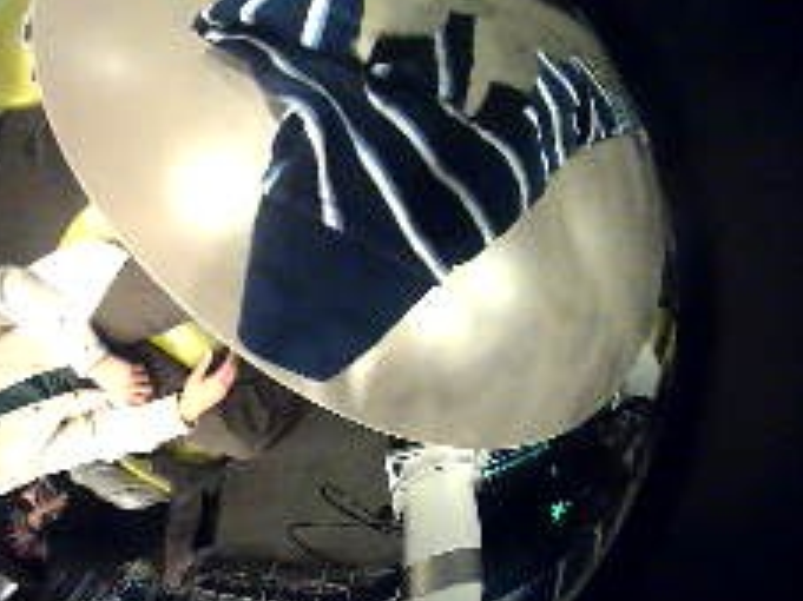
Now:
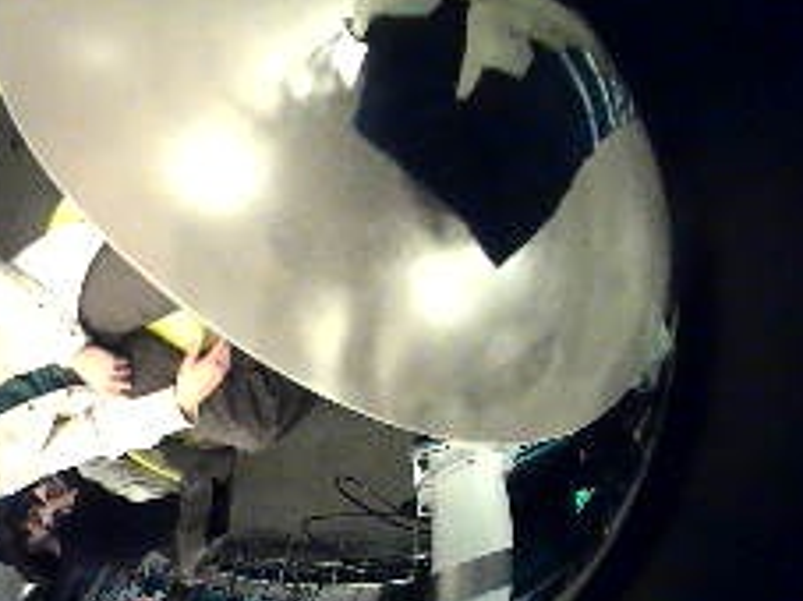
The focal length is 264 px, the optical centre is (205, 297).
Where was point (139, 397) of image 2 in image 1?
[143, 405]
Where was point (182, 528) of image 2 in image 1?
[170, 536]
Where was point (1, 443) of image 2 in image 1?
[3, 441]
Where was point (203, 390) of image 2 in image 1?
[207, 401]
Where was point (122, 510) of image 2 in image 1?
[110, 517]
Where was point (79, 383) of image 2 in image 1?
[86, 388]
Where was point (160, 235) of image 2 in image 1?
[190, 270]
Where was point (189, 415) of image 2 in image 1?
[189, 423]
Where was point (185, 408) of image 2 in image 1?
[188, 417]
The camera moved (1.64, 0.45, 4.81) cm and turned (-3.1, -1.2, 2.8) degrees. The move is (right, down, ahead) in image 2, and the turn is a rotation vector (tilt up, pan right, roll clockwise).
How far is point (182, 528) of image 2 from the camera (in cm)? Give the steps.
Match in image 1: (170, 536)
Lens distortion: too large to triangulate
Estimated depth ≈ 86.7 cm
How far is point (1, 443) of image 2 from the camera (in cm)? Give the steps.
Match in image 1: (3, 441)
Lens distortion: too large to triangulate
Estimated depth ≈ 44.5 cm
